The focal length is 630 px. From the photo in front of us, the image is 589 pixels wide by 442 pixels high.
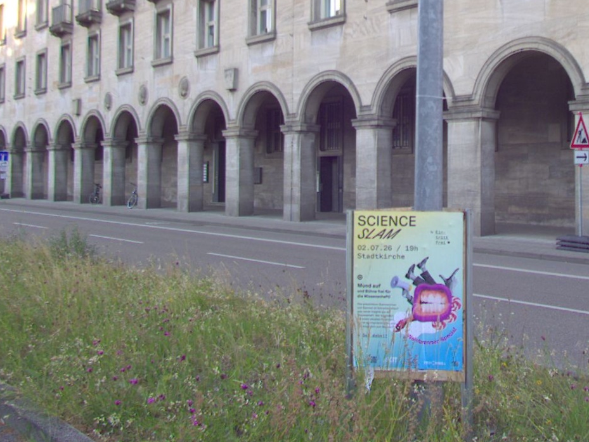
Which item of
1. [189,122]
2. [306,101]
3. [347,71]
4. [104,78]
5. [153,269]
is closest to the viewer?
[153,269]

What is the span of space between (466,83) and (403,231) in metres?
4.72

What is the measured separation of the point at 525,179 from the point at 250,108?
429 inches

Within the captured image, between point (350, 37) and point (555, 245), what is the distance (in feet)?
30.4

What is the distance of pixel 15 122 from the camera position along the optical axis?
143 feet

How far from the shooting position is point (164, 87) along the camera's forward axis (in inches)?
1135

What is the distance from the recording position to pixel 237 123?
24.6m

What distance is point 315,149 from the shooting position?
22227 mm

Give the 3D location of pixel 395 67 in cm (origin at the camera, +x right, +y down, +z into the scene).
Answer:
(295, -438, 1815)

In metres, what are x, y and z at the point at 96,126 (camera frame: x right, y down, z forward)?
(-10.49, -5.01, 35.80)

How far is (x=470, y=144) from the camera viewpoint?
644 inches

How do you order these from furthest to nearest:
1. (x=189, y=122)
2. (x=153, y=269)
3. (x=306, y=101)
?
(x=189, y=122) → (x=306, y=101) → (x=153, y=269)

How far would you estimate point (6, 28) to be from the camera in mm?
44856

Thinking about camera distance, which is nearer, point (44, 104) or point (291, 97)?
point (291, 97)

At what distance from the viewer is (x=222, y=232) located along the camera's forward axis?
20605 mm

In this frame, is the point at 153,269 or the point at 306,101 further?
the point at 306,101

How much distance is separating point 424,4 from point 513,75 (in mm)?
16952

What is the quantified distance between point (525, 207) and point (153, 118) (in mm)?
17945

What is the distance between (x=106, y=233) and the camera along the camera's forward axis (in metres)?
20.0

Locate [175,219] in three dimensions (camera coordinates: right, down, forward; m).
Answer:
(-4.43, -0.09, 25.30)

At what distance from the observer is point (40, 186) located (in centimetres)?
4196

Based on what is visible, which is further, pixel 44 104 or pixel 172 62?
pixel 44 104

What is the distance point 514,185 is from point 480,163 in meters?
3.62
